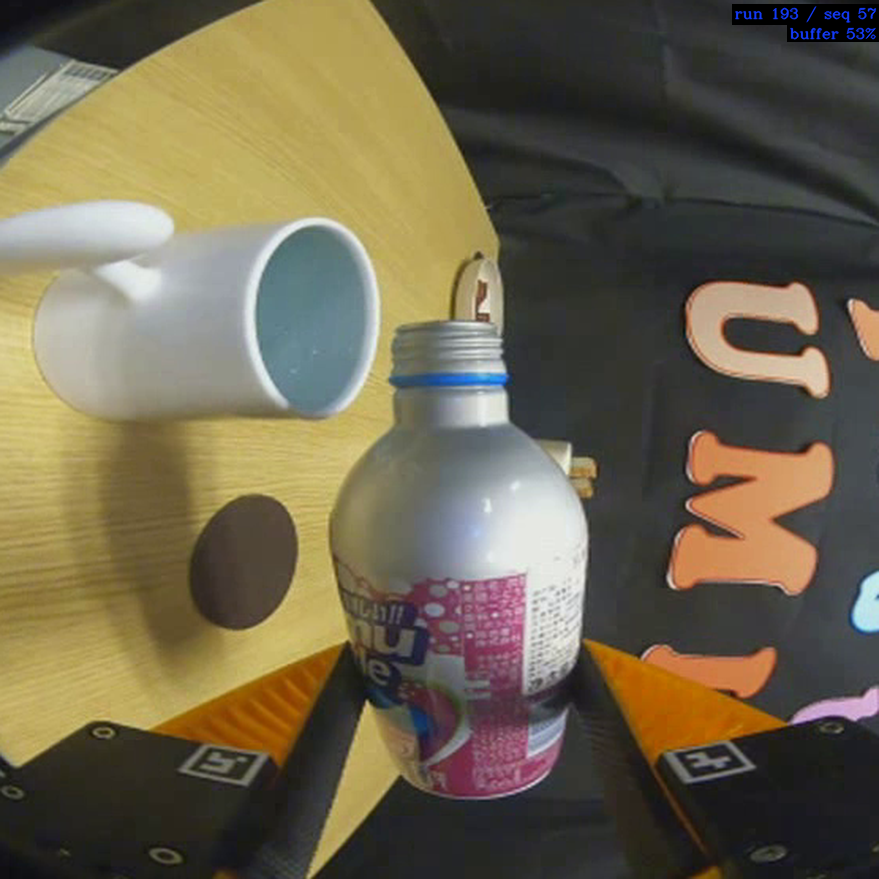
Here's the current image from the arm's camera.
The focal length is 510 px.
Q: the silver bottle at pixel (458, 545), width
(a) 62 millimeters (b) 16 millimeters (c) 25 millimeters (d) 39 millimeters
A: a
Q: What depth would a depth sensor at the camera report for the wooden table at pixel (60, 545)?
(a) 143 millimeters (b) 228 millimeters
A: a
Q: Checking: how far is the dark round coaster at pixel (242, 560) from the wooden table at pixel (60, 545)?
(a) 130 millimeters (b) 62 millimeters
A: a
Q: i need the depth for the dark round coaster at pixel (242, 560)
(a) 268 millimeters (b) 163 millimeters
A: a
